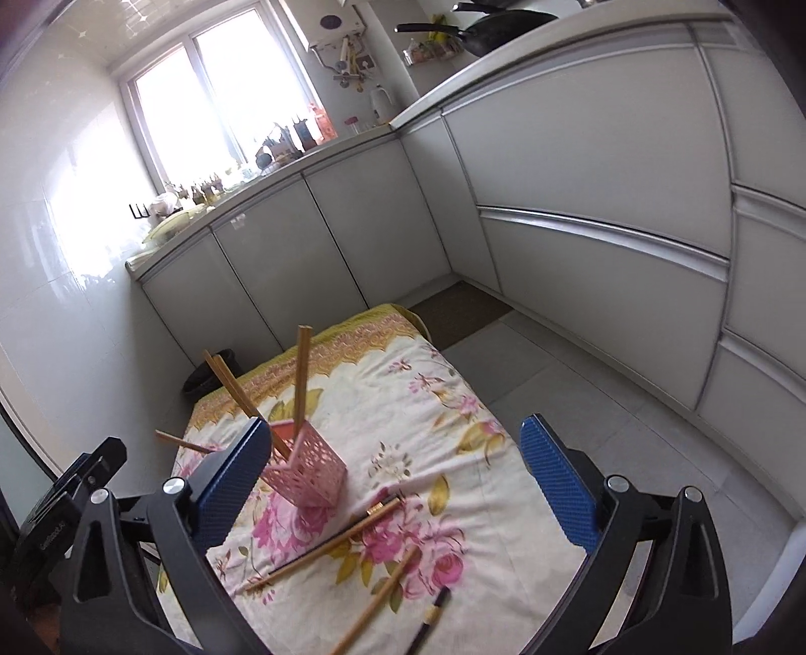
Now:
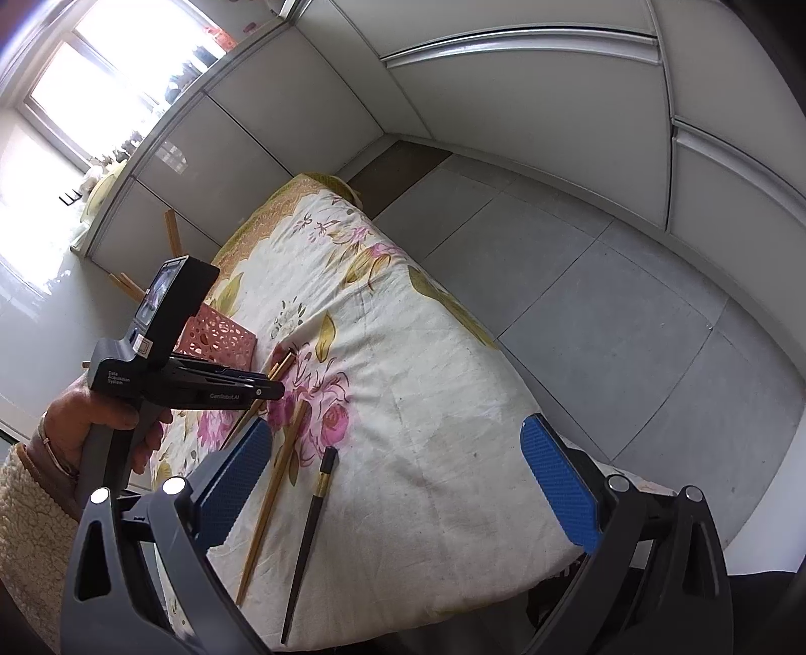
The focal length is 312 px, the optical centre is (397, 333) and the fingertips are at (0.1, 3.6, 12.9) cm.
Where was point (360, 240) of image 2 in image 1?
[472, 411]
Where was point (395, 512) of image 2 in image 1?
[503, 634]
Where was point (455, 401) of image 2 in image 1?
[561, 560]
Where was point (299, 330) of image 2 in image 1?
[410, 482]
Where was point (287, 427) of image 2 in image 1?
[391, 564]
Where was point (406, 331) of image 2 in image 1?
[522, 506]
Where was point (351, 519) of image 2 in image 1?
[460, 641]
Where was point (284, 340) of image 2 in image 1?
[391, 486]
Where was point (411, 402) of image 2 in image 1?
[525, 560]
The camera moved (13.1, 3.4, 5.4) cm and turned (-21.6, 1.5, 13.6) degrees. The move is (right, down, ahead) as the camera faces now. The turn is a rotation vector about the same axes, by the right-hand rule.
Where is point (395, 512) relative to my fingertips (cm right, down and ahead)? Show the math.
In image 1: (503, 634)
Lens distortion: too large to triangulate
Depth: about 17.5 cm
Right of the camera: about -0.1 cm
Down from the camera: about 11.4 cm
From the fingertips = (right, down, depth) - fingertips = (-0.1, 11.4, 17.5) - (0.1, 3.6, 12.9) = (-0.2, 7.8, 4.6) cm
Between the fingers? no
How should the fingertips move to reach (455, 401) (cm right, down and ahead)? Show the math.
In image 1: (561, 560)
Lens distortion: too large to triangulate
Depth: about 19.1 cm
Right of the camera: about 3.7 cm
Down from the camera: about 4.3 cm
From the fingertips = (right, down, depth) - fingertips = (3.7, 4.3, 19.1) - (0.1, 3.6, 12.9) = (3.6, 0.7, 6.2) cm
Between the fingers? no
